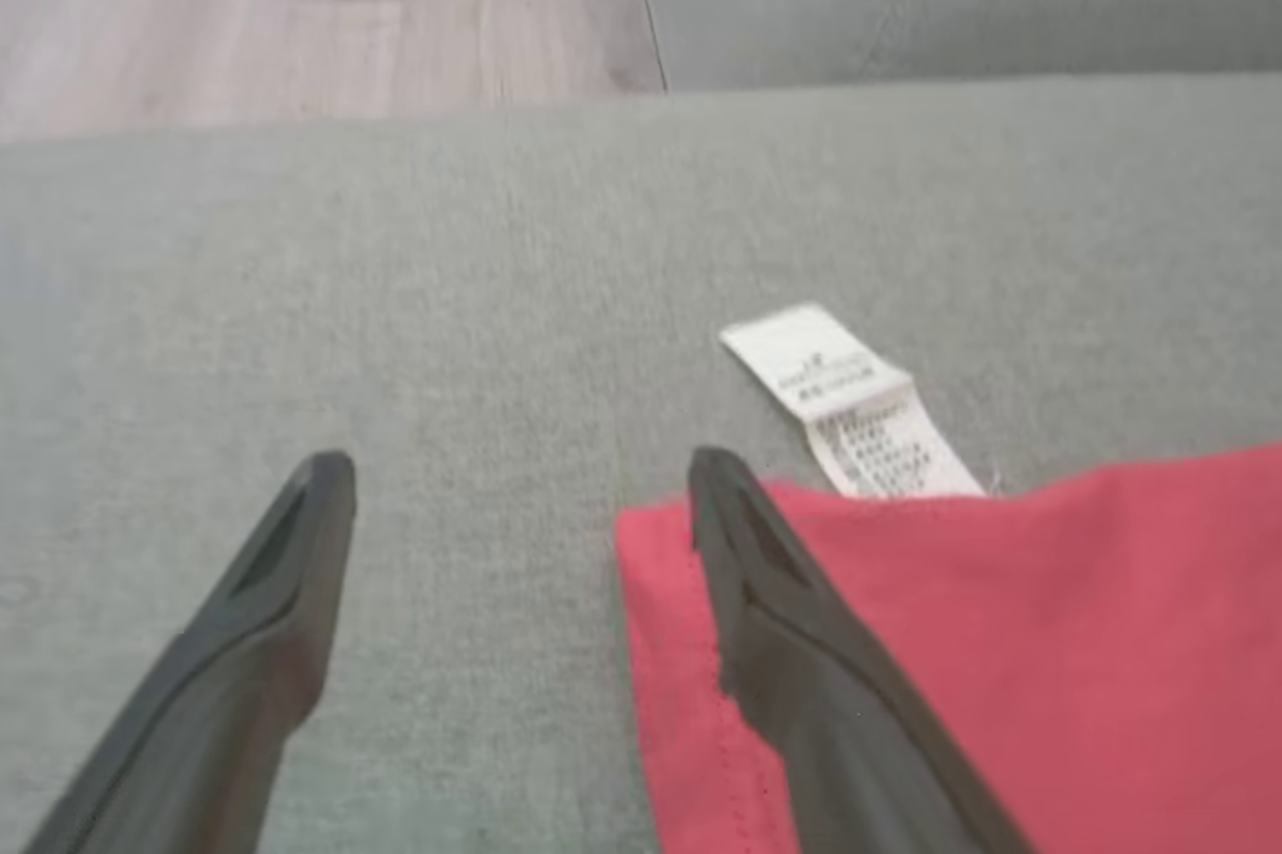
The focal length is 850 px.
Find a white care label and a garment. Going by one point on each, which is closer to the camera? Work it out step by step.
White care label: at (843, 389), depth ≈ 19.0 cm
Garment: at (1260, 653), depth ≈ 14.8 cm
Compare the depths: 14.8 < 19.0
Answer: garment
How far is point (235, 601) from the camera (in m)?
0.08
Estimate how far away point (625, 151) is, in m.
0.25
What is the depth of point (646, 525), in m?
0.17
